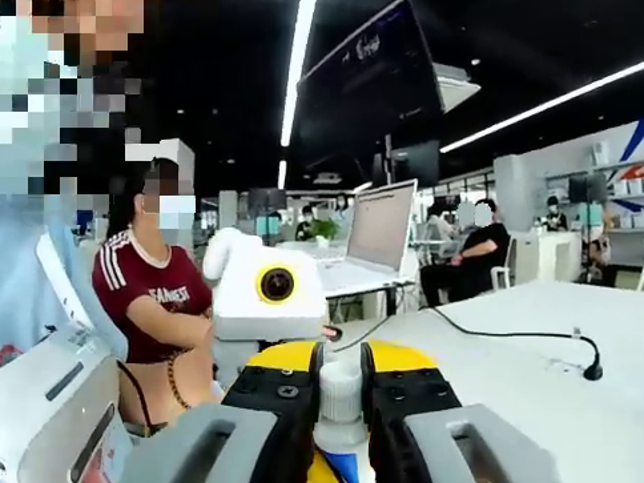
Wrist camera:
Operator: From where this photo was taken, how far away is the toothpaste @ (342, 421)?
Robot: approx. 9 cm
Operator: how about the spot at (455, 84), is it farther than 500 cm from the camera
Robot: no
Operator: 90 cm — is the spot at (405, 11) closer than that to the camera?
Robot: yes
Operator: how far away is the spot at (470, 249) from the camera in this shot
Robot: approx. 215 cm
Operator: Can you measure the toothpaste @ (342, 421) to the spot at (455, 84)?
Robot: approx. 330 cm
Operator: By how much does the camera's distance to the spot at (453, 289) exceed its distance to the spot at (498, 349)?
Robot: approx. 169 cm
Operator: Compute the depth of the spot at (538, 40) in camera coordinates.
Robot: approx. 171 cm
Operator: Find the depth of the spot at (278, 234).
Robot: approx. 424 cm
